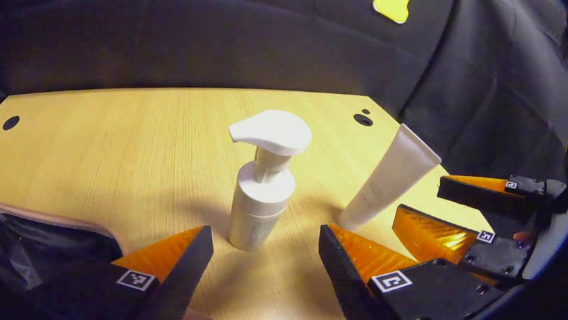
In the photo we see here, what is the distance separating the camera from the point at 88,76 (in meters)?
0.308

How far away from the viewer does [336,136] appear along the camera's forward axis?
0.474 metres

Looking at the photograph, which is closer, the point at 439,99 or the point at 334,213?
the point at 334,213

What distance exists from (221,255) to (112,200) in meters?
0.173

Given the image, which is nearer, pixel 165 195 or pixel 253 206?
pixel 253 206

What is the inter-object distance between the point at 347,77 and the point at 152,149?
1.616 feet

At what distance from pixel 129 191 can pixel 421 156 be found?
35.9 centimetres

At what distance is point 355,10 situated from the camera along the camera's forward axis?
0.346 m

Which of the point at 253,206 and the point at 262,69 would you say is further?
the point at 262,69

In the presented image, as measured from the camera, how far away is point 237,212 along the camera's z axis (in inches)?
7.55

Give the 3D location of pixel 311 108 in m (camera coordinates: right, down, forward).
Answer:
(0.067, -0.137, 0.523)

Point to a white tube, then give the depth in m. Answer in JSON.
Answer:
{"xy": [390, 178], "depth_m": 0.222}

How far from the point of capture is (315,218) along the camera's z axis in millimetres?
323

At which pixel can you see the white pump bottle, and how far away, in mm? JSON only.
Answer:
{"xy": [263, 188], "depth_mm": 168}

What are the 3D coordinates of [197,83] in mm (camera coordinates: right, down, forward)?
(-185, -182, 430)

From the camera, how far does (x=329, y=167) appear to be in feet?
1.336

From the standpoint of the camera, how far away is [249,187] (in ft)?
0.546

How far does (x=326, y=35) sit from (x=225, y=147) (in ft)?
1.068

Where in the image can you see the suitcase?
(24, 237)

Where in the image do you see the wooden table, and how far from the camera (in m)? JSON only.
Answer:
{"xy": [116, 154], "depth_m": 0.296}

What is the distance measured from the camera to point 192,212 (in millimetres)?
279
